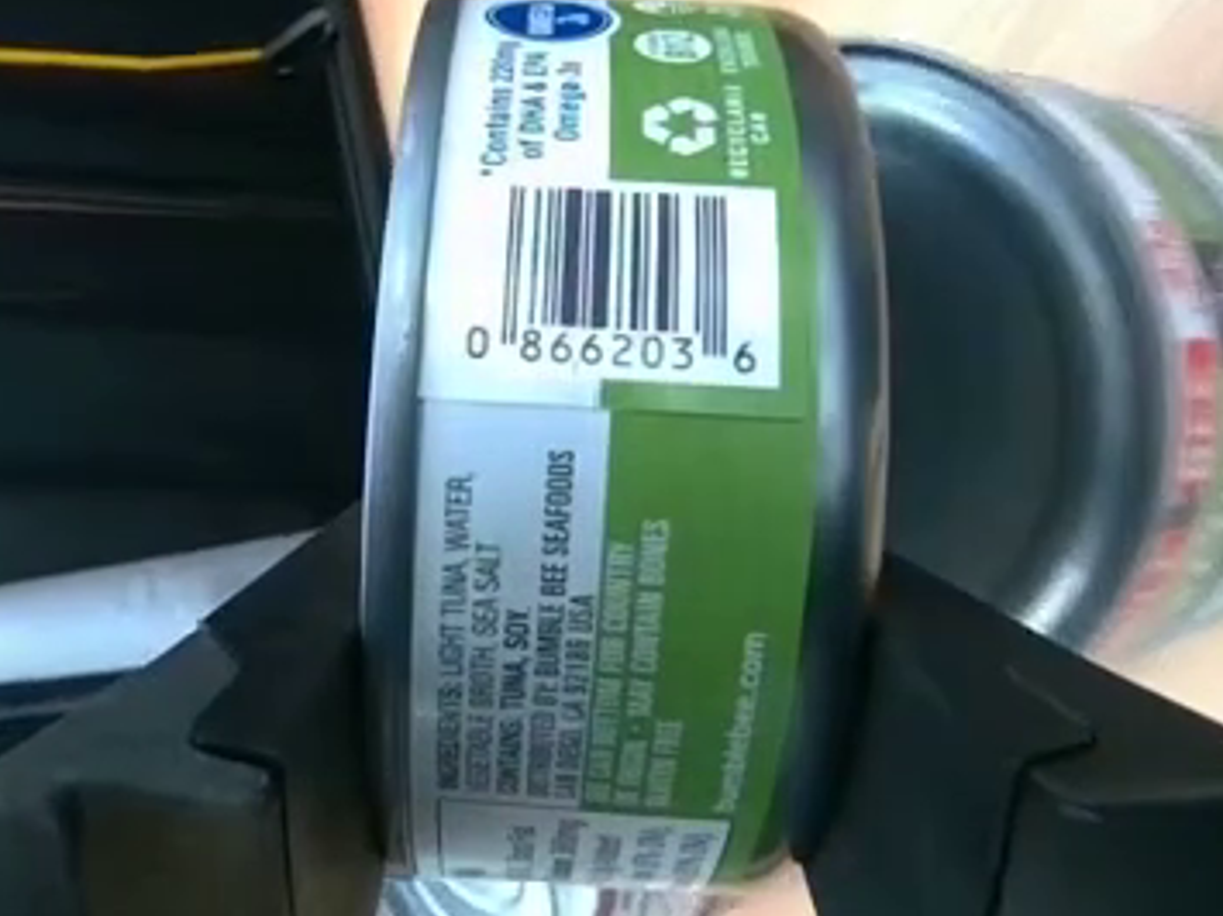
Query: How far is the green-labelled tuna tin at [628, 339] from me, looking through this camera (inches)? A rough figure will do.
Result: 3 inches
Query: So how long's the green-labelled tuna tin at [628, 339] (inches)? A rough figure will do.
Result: 3 inches
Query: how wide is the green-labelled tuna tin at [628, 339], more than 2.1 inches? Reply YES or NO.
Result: NO
